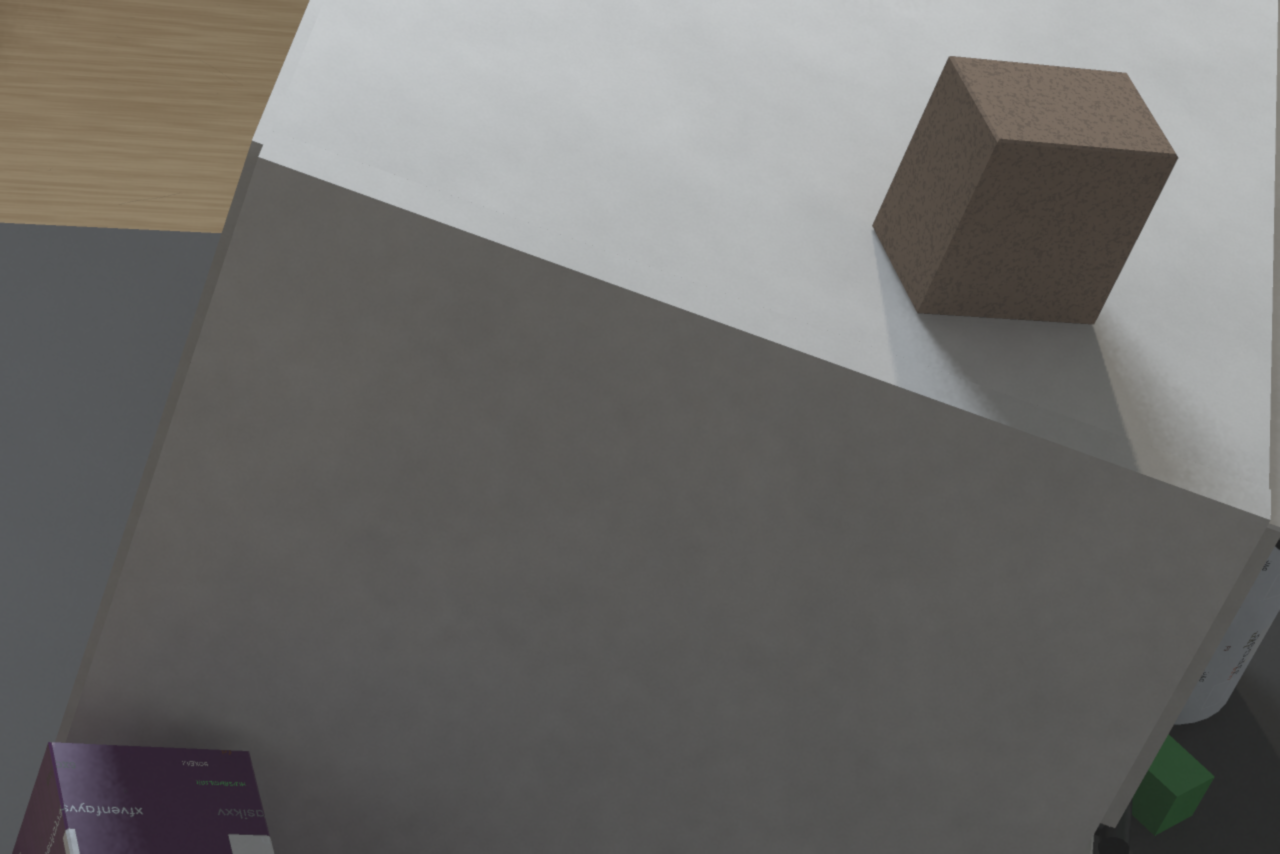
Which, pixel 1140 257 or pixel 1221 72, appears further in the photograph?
pixel 1221 72

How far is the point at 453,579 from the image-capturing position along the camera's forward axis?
1.20m

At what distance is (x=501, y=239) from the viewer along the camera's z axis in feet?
3.69

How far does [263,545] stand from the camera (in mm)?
1199

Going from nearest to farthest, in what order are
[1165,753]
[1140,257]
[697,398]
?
1. [697,398]
2. [1140,257]
3. [1165,753]

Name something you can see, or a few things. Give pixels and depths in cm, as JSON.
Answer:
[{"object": "box", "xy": [1023, 191], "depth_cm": 114.2}]

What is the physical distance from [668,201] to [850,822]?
20.8 centimetres

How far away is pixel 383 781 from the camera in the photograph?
124.9cm

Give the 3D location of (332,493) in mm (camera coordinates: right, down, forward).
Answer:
(-92, 20, 1184)

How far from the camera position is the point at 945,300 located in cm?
116.3

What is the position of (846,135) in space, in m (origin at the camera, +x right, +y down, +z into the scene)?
(0.064, -0.090, 1.226)

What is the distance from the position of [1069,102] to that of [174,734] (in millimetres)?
346

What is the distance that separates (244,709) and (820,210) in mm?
240

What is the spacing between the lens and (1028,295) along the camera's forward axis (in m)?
1.17

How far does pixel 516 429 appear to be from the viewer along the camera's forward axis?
116.0 centimetres

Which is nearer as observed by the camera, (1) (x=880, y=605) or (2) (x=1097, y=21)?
(1) (x=880, y=605)

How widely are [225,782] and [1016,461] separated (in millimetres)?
269

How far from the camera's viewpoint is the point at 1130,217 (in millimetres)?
1162
